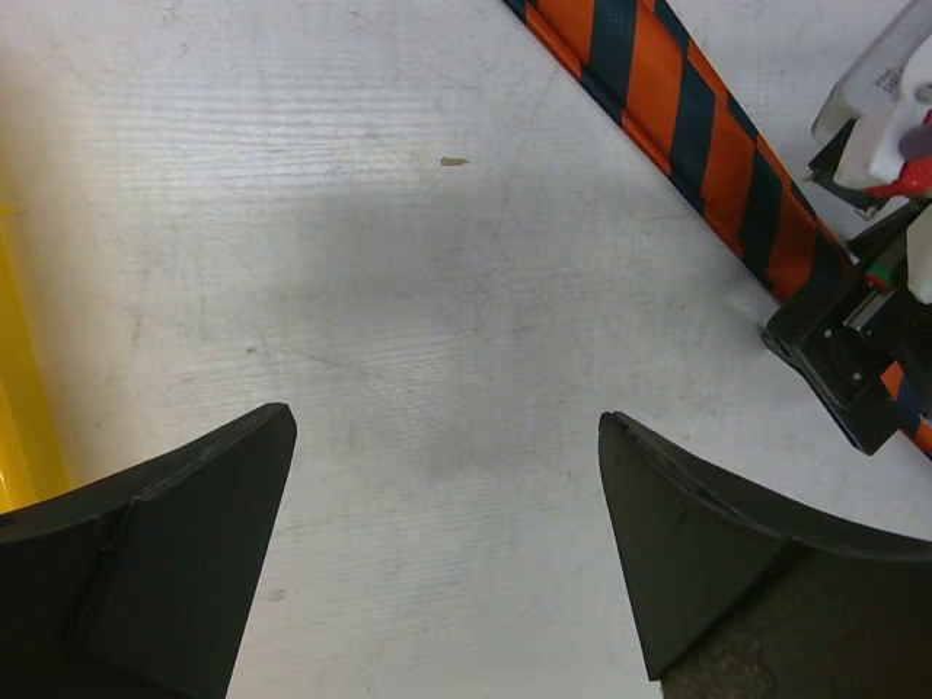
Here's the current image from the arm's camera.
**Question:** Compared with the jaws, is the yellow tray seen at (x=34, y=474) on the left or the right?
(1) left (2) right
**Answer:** 1

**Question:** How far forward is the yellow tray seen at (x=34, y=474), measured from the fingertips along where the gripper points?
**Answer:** 0.017 metres

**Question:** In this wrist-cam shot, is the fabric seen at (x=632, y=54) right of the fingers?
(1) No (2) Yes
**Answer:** 2

